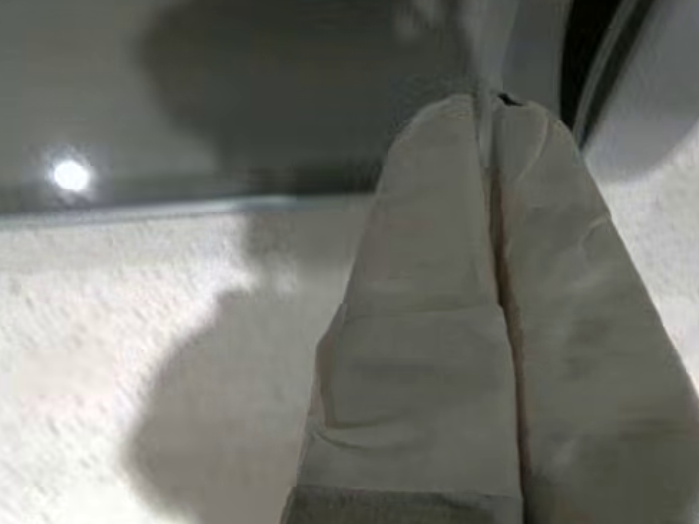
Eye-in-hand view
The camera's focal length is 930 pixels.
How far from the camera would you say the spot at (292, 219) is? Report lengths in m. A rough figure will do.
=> 0.42 metres
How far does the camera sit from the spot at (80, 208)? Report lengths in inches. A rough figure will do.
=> 16 inches
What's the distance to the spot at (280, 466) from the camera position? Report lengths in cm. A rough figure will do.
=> 40 centimetres
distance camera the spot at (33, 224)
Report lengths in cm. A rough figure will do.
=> 42 centimetres
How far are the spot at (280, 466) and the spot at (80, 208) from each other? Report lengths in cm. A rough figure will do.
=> 14 centimetres
